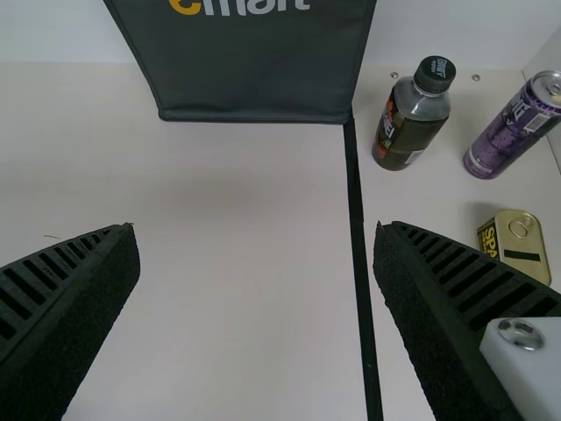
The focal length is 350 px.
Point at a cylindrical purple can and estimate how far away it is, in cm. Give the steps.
Location: (532, 113)
Endpoints: (502, 110), (535, 142)
Size in the image = sqrt((535 - 502)**2 + (142 - 110)**2) = 46 px
Real size ~ 5.4 cm
Depth = focal length * real size / size in the image = 350 * 5.4 / 46 = 41.1 cm
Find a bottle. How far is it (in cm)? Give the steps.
Location: (415, 113)
Endpoints: (387, 102), (443, 124)
Size in the image = sqrt((443 - 387)**2 + (124 - 102)**2) = 60 px
Real size ~ 7.2 cm
Depth = focal length * real size / size in the image = 350 * 7.2 / 60 = 42.0 cm
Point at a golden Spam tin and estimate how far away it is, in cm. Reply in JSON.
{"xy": [511, 237], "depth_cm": 41.7}
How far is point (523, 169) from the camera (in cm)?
51.8
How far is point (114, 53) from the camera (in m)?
0.574
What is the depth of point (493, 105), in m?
0.569
